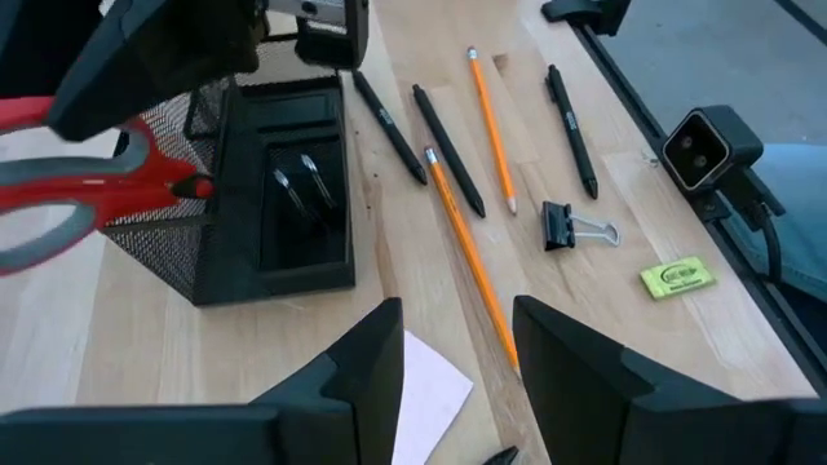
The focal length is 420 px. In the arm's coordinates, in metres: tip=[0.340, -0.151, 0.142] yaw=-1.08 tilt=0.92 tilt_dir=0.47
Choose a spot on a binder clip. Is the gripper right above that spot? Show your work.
Binder clip: at (567, 226)
Where the gripper would land: (430, 411)
Error right in the picture ≈ 0.094 m
Error up in the picture ≈ 0.115 m
Picture right, in the arm's axes = (cos(yaw), sin(yaw)) = (cos(-1.08), sin(-1.08)) = (0.471, -0.882)
Picture up, in the arm's axes = (-sin(yaw), cos(yaw)) = (0.882, 0.471)
Move = error right × picture right + error up × picture up = 0.094 × (0.471, -0.882) + 0.115 × (0.882, 0.471) = (0.146, -0.029) m
Goal = tip + move = (0.340, -0.151) + (0.146, -0.029) = (0.486, -0.180) m
Length of the move = √(0.146² + (-0.029)²) = 0.149 m
Lined up (within 0.02 m)? 0.149 ≥ 0.02, so no
